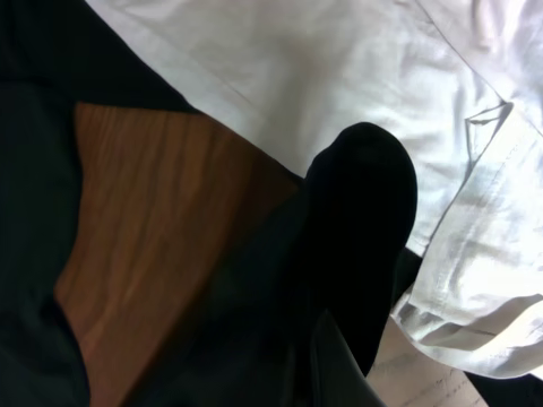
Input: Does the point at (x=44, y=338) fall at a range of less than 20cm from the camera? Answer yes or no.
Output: No.
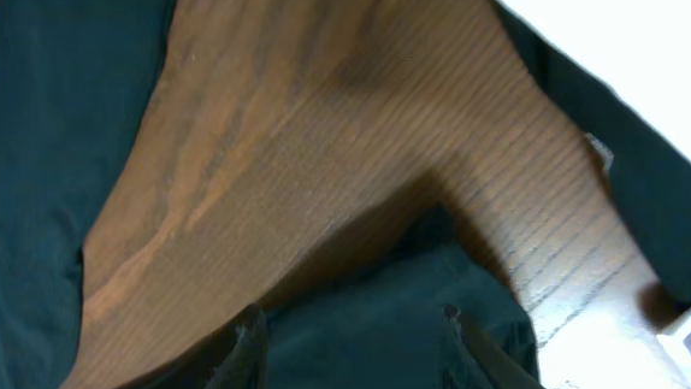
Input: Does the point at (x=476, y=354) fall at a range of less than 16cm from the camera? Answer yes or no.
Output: Yes.
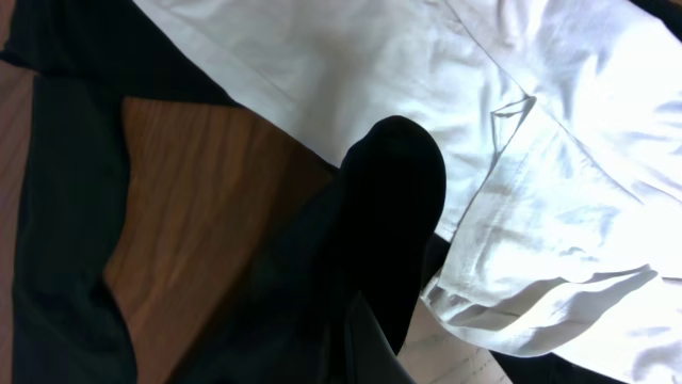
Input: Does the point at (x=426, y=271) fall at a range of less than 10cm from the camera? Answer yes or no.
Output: No.
